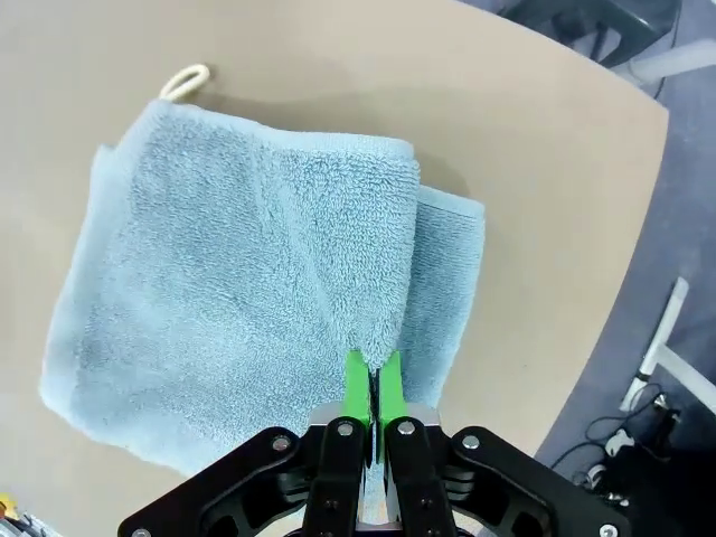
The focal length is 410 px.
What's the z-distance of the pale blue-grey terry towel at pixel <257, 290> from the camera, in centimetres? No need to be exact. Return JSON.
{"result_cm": 18}

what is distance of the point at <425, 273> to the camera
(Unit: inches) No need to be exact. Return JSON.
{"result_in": 7}

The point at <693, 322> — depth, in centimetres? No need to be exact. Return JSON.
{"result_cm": 110}

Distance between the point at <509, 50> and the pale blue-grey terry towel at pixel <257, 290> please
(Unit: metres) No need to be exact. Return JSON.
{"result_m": 0.18}

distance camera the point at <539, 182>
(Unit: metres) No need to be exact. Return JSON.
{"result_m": 0.20}

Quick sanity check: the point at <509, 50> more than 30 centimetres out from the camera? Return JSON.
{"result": false}

